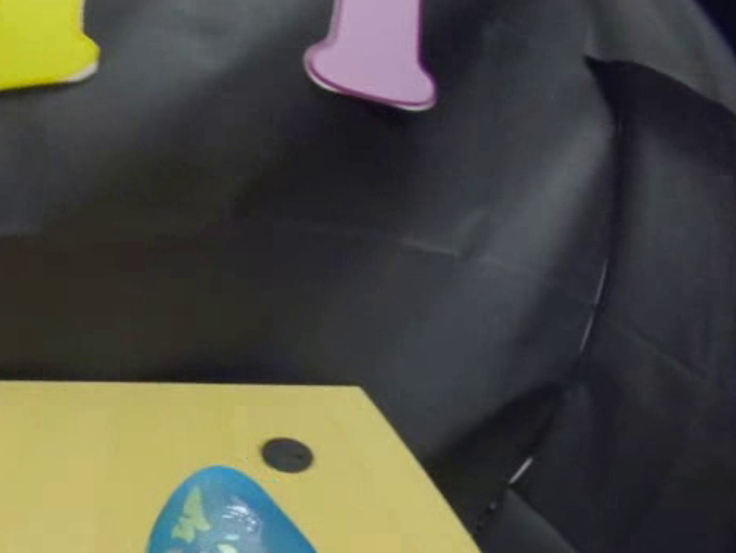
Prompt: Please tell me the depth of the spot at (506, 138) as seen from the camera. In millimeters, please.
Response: 644

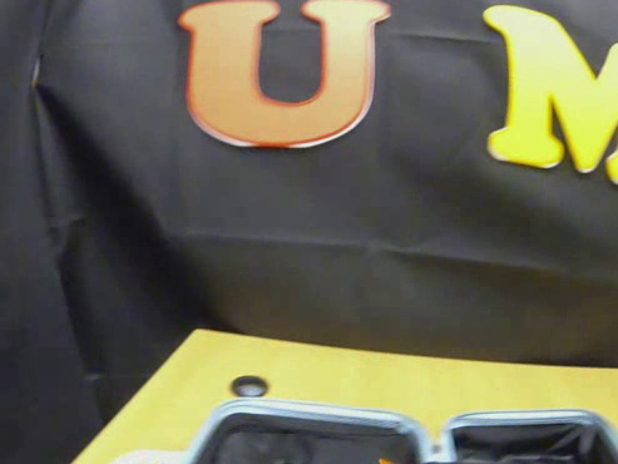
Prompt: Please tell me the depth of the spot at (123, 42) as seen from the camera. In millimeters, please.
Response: 544

